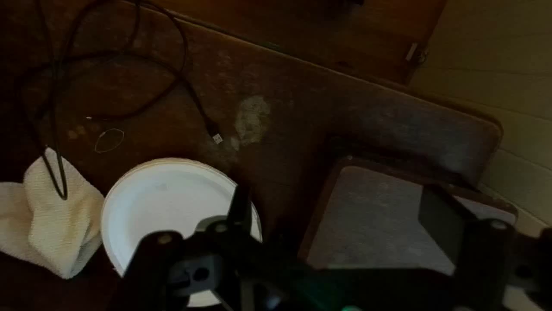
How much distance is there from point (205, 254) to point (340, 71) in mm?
401

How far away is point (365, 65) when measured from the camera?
51.19 inches

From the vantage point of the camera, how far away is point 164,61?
46.4cm

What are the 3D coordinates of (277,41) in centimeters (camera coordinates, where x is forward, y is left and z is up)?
(129.2, 0.3, 47.6)

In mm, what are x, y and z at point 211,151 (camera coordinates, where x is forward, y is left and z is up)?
(505, 106, 10)

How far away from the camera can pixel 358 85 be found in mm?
465

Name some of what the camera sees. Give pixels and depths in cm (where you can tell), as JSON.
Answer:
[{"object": "cable", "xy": [210, 125]}, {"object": "plates", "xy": [159, 203], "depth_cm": 51.9}, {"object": "cloth", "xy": [64, 216], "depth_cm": 50.8}]

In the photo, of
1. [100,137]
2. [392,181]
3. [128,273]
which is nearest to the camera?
[128,273]

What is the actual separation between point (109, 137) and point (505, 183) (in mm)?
736

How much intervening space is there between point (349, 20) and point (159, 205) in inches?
42.44

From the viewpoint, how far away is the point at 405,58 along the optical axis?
4.207 feet

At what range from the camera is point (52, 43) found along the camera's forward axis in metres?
0.460

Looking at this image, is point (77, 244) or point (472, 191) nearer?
point (472, 191)

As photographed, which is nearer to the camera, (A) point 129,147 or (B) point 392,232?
(B) point 392,232

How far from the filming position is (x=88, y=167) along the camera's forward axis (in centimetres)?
51.9

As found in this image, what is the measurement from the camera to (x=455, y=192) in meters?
0.375

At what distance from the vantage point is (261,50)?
45.4 cm

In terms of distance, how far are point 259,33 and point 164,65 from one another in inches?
35.61
